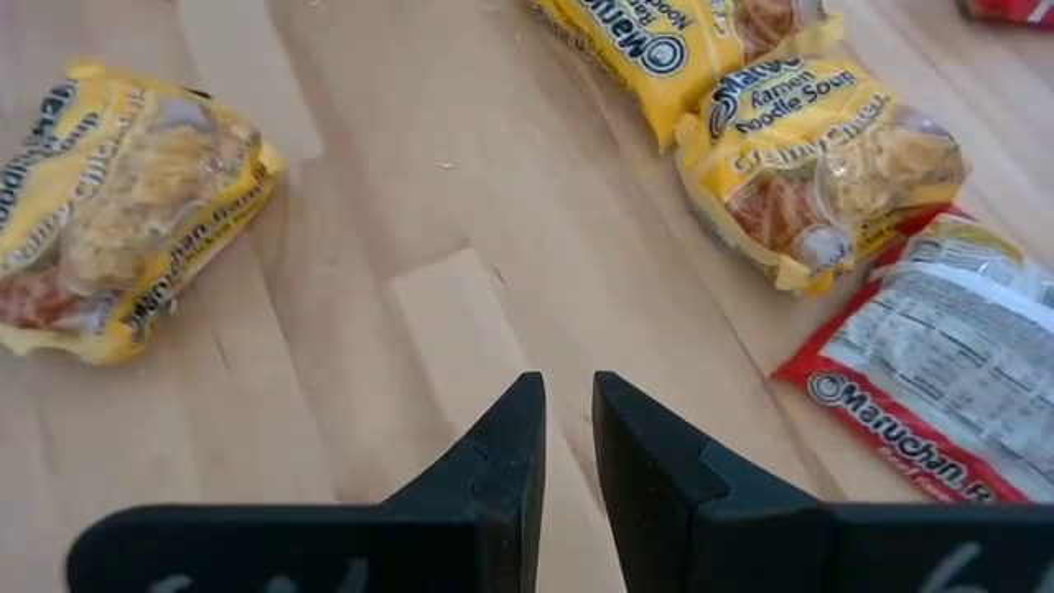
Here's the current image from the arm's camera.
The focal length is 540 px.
To be in the horizontal centre of the wrist-camera image, the red-and-white packet located at (928, 363) would need to be nudged to the left.
In image terms, the vertical direction the red-and-white packet located at (928, 363) must move to reach the yellow noodle packet located at (820, 170) is up.
